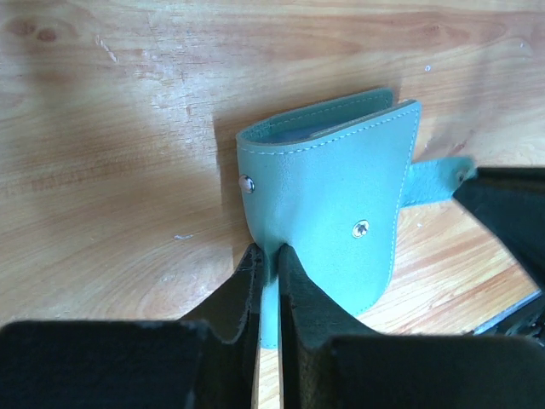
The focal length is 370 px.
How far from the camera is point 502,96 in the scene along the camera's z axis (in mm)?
200

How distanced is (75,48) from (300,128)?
0.249 feet

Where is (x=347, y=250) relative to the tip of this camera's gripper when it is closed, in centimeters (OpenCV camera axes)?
(3.4, 0.2, 1.3)

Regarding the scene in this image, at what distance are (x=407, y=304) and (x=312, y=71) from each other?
188mm

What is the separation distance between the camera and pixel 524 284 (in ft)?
1.211

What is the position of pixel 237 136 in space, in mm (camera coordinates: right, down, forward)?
(-12, -23, 125)

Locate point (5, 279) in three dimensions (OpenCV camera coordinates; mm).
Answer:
(-81, 23, 111)

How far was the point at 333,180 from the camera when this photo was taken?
0.137m

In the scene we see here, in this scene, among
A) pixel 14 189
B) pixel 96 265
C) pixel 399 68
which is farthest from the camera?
pixel 399 68

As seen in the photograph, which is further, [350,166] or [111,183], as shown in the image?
[350,166]

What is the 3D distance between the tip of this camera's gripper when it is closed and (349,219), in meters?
0.035

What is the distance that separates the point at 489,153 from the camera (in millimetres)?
220

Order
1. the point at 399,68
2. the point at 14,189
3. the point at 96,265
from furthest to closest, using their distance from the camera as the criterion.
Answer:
the point at 399,68 → the point at 96,265 → the point at 14,189

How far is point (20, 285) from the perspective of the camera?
0.374 ft

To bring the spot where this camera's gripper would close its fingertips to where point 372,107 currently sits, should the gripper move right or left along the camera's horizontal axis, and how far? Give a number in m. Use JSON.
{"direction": "right", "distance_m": 0.042}

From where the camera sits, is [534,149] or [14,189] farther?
[534,149]

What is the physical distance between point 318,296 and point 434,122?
12.8cm

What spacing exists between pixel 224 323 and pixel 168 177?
64 mm

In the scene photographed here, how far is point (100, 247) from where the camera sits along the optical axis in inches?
4.80

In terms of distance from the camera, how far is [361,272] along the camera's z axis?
17.5cm

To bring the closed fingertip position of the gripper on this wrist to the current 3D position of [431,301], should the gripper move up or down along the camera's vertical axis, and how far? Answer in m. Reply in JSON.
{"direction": "down", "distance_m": 0.053}

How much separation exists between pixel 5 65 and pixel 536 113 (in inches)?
10.60

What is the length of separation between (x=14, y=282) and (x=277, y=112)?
0.102 m

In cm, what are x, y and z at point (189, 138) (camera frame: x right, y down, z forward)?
(-2.7, -2.2, 12.1)

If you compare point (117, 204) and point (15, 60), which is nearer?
point (15, 60)

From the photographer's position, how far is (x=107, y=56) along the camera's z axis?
98mm

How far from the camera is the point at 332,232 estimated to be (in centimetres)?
15.1
